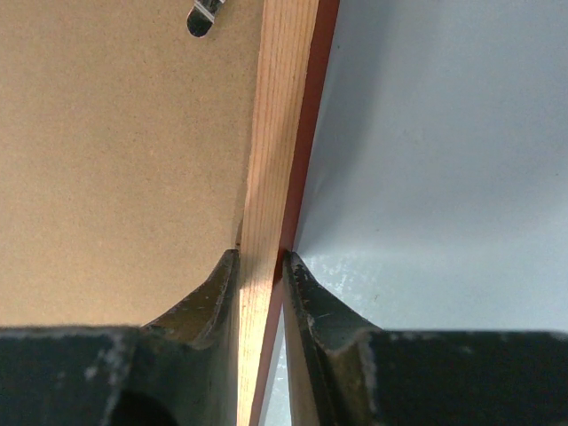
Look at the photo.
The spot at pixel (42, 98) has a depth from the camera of 15.8cm.
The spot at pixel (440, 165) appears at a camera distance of 11.3cm.
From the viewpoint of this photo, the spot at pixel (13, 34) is 14.7cm away.
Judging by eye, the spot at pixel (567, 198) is 10.5cm from the camera.
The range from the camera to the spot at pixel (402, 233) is 12.9cm.
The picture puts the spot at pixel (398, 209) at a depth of 12.5cm.
